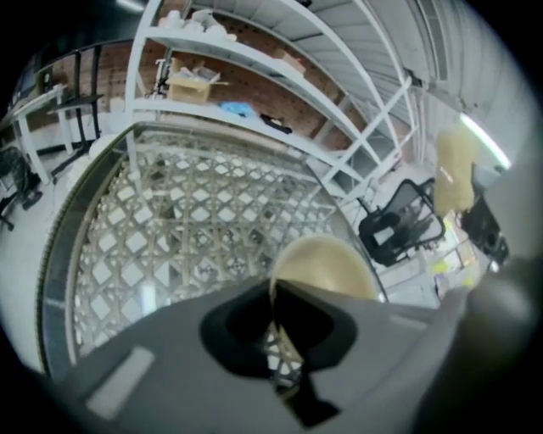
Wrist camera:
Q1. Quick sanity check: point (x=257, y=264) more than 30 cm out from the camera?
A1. No.

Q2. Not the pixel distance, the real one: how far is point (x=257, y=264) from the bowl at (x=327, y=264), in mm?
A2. I get 93 mm.

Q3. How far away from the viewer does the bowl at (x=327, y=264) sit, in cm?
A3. 13.2 cm or so.

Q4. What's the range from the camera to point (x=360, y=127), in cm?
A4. Around 140.8 cm.

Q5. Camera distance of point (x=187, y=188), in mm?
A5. Close to 188 mm.

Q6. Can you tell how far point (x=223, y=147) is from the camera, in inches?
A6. Close to 11.9 in.

